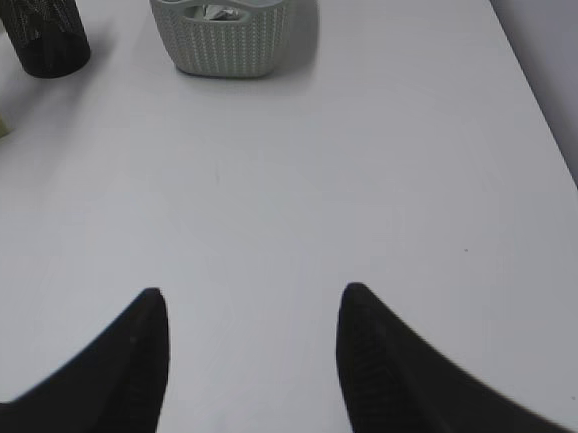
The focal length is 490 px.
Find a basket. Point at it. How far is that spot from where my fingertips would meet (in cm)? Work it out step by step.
Where the fingertips would meet: at (255, 324), depth ≈ 12.1 cm
Basket: at (245, 47), depth ≈ 49.2 cm
Forward = object depth - fingertip depth = 49.2 - 12.1 = 37.1 cm
Right of the fingertips ≈ -1.4 cm
Down from the fingertips ≈ -20.0 cm
Straight-line distance = √(forward² + right² + down²) = √(37.1² + (-1.4)² + (-20.0)²) = 42.2 cm
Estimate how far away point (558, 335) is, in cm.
34.2
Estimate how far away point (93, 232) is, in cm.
40.5
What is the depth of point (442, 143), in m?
0.461
